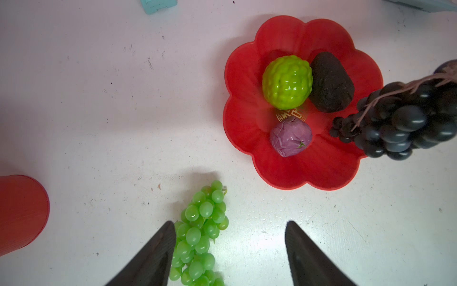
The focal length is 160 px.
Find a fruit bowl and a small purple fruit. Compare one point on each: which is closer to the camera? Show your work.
Fruit bowl: at (324, 167), depth ≈ 25.5 cm
Small purple fruit: at (291, 136), depth ≈ 22.9 cm
Compare the depths: 22.9 < 25.5
Answer: small purple fruit
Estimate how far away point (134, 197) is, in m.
0.261
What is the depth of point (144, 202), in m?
0.261
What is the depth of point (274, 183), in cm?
22.6
